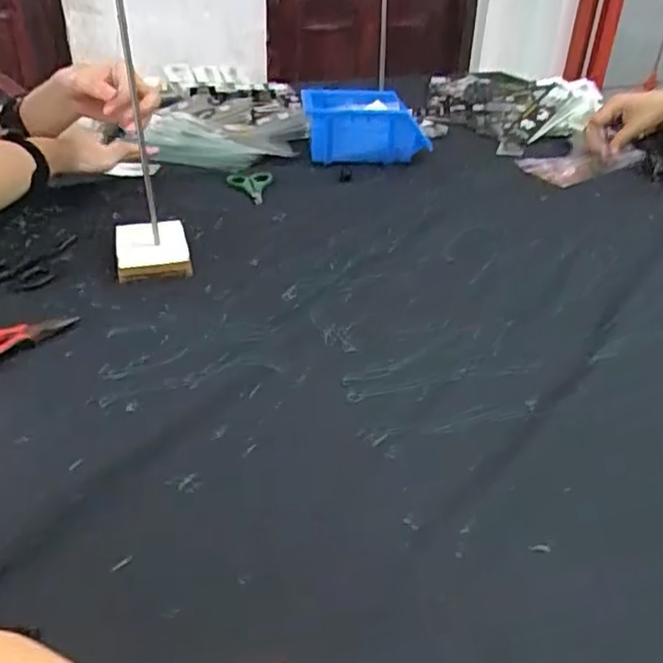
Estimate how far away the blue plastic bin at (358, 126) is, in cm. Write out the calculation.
Edges: (309, 144), (431, 142)
Actual size ≈ 17.9 cm
Size in the image = √((431 − 309)² + (144 − 142)²) = 122 px
Focal length ≈ 640 px
Depth = focal length × actual size / size in the image = 640 × 17.9 / 122 = 93.9 cm
